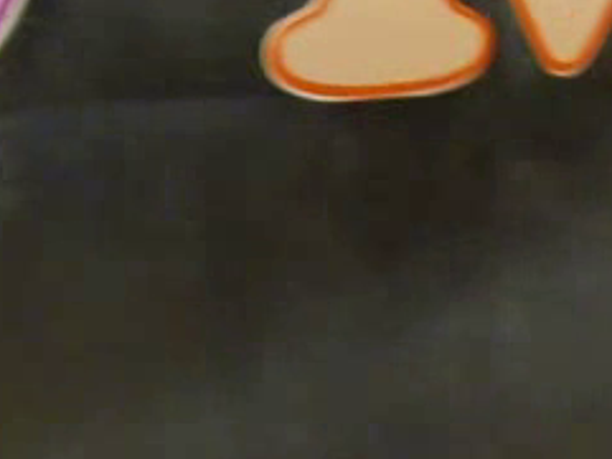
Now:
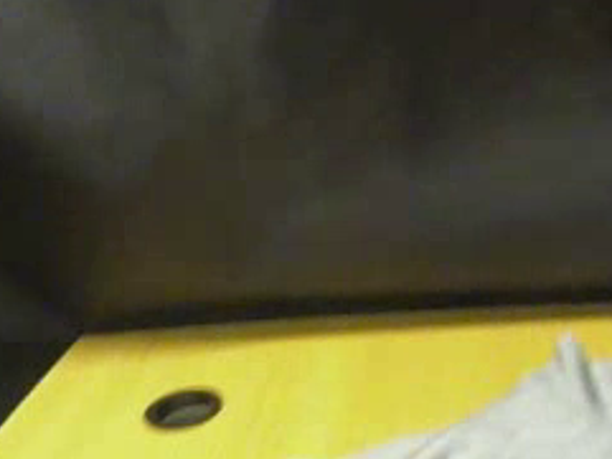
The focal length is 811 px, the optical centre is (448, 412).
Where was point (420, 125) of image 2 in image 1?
[150, 352]
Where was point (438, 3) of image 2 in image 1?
[160, 210]
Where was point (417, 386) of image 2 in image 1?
out of view
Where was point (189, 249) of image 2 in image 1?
out of view
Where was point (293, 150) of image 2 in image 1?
[12, 382]
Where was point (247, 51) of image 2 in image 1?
out of view
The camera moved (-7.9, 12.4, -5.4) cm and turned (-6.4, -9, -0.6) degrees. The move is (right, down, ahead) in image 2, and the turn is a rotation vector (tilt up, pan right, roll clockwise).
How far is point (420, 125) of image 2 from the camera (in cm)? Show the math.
In image 1: (150, 352)
Lens distortion: too large to triangulate
Estimated depth: about 50.2 cm
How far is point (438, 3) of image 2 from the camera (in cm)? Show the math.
In image 1: (160, 210)
Lens distortion: too large to triangulate
Estimated depth: about 44.5 cm
